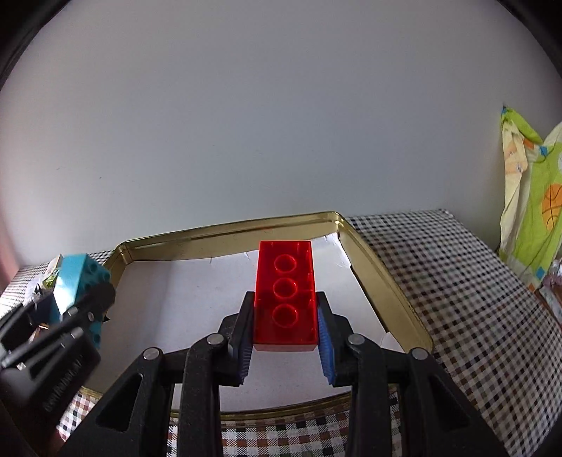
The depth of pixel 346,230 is 229 mm.
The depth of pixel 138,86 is 189 mm.
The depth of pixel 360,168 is 303 mm.
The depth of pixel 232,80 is 214 mm.
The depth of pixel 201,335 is 167 mm.
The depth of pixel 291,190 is 309 mm.
